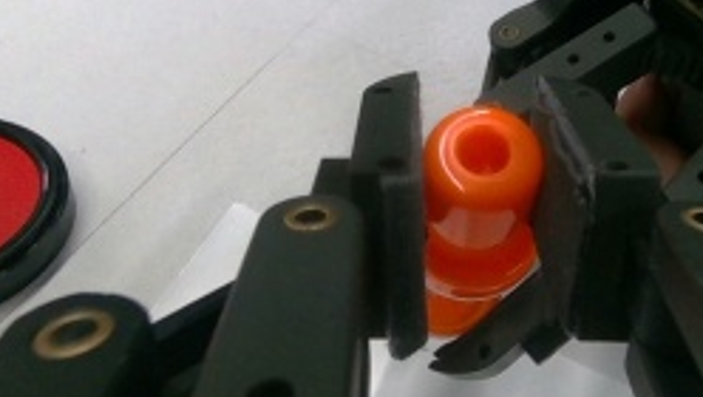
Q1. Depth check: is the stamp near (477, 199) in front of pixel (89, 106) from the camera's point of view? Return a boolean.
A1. true

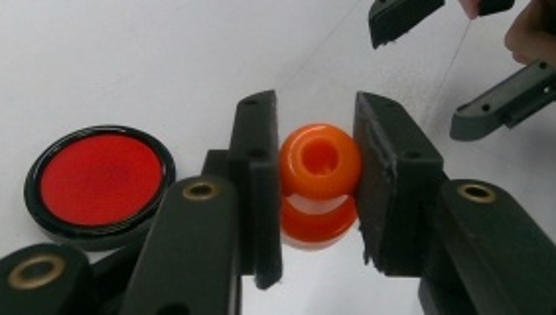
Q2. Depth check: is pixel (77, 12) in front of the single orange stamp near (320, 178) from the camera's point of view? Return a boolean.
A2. false

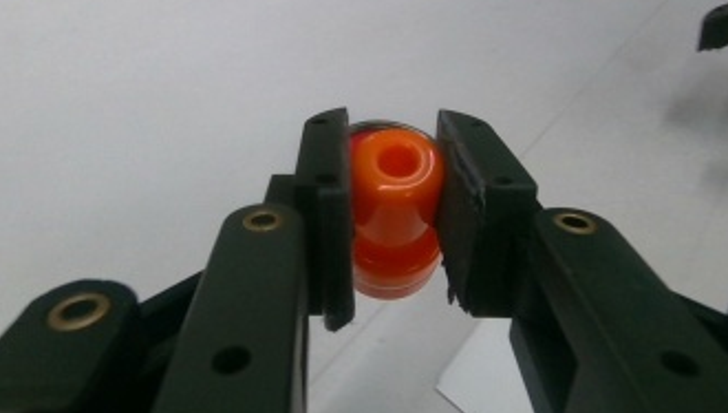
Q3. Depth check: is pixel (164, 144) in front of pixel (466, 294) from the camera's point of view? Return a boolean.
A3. false

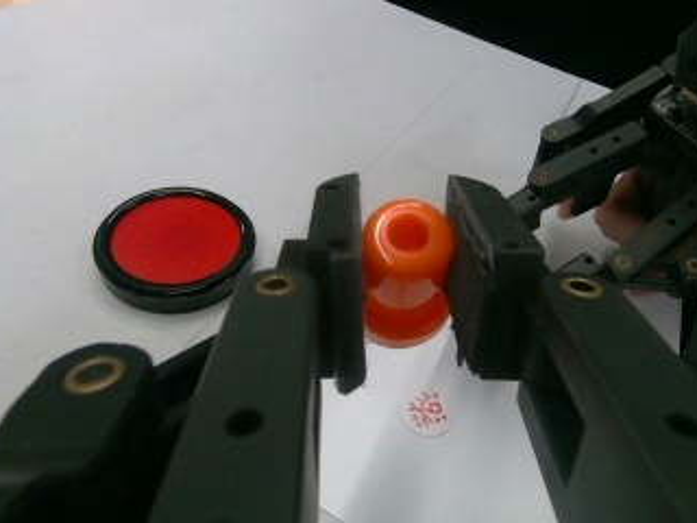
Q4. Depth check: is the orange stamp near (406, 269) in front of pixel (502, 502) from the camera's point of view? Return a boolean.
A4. true

